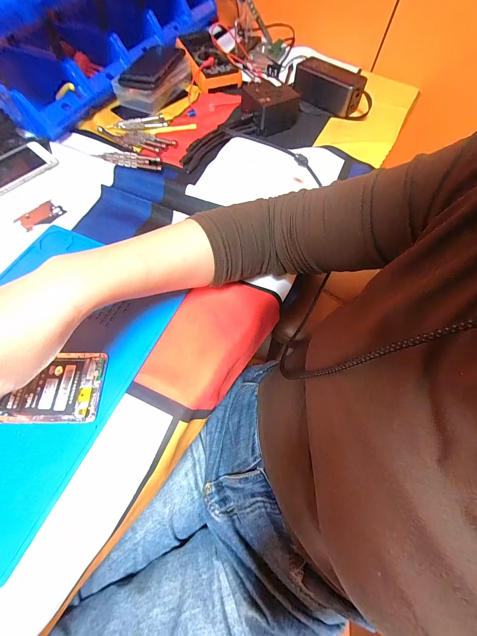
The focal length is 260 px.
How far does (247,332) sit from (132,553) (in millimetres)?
356

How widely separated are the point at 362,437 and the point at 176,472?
1.013 ft

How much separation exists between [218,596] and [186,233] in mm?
427

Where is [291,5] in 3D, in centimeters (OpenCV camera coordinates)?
(10.2, -59.7, 49.6)

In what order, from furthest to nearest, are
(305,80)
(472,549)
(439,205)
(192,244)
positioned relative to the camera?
(305,80) > (192,244) > (439,205) > (472,549)

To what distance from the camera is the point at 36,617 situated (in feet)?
0.717

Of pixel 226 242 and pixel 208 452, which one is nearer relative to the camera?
pixel 226 242

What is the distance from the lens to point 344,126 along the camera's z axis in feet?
1.623

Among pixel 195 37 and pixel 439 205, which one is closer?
pixel 439 205

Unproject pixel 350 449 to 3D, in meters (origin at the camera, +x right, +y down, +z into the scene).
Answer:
(0.078, 0.091, 0.180)

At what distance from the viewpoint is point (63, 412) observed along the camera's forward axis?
25.7cm

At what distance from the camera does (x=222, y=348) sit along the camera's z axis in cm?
29.7

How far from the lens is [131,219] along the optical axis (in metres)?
0.378

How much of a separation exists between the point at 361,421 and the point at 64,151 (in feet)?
1.884

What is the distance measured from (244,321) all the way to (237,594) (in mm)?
326

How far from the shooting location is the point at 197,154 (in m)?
0.432

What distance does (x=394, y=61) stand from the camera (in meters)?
0.658

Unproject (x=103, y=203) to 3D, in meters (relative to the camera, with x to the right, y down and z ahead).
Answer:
(-0.201, -0.170, 0.387)

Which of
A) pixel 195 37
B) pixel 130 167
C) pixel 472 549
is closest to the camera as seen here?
pixel 472 549

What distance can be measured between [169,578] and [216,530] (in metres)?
0.089

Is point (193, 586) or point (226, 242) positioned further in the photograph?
point (193, 586)

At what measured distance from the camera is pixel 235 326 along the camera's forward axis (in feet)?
1.016

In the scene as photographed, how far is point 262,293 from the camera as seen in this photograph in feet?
1.075
